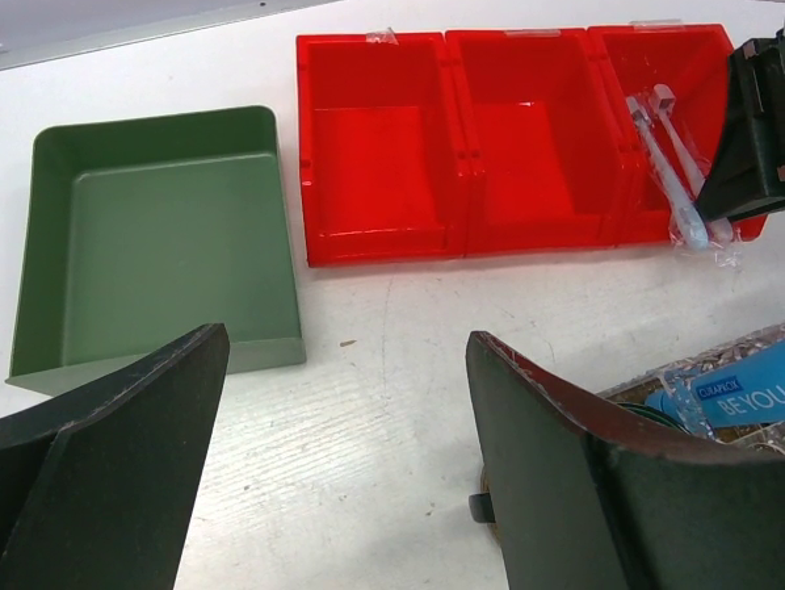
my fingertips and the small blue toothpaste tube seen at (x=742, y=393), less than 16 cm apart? no
